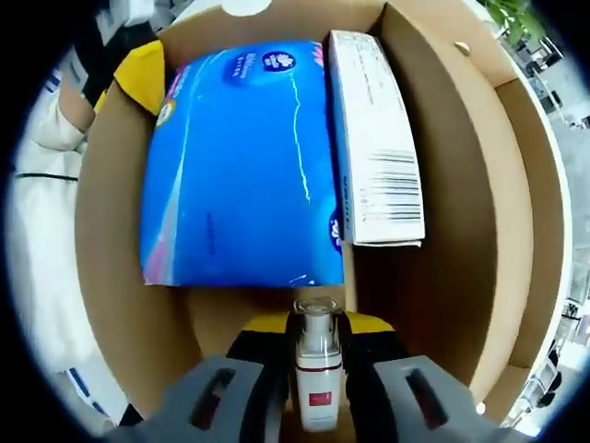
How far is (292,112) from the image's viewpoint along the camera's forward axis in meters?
0.071

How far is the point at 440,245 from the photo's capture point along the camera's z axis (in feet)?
0.206

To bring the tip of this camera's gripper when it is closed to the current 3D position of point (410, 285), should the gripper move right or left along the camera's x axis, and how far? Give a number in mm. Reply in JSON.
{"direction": "right", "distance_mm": 37}

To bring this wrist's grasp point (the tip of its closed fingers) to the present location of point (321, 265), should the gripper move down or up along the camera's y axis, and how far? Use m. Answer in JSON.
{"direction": "up", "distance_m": 0.041}

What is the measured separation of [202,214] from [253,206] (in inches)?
0.82

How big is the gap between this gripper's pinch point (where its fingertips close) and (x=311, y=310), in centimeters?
2.3

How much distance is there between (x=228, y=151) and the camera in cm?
6.7

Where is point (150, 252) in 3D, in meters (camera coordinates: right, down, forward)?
(-0.073, 0.012, 0.065)

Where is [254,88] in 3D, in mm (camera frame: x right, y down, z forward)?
(-25, -62, 69)

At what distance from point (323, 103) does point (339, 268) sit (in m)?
0.071

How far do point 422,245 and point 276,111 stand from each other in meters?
0.084

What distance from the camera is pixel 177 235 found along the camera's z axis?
0.065 metres

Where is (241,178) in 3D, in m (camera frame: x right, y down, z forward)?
(-0.026, -0.017, 0.067)

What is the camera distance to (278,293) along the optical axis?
122 millimetres

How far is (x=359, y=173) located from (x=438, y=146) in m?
0.034

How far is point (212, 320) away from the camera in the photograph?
11.8cm

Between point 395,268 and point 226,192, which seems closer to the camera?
point 226,192

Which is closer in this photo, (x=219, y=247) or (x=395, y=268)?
(x=219, y=247)

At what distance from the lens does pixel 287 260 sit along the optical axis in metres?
0.068

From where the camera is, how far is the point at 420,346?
0.069 m

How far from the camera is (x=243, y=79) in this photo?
69 millimetres

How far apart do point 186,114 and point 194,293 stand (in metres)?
0.117

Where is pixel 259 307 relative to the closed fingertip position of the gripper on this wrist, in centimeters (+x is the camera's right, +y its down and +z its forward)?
(-4.6, 0.1, -0.7)

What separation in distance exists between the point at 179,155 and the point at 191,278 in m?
0.052
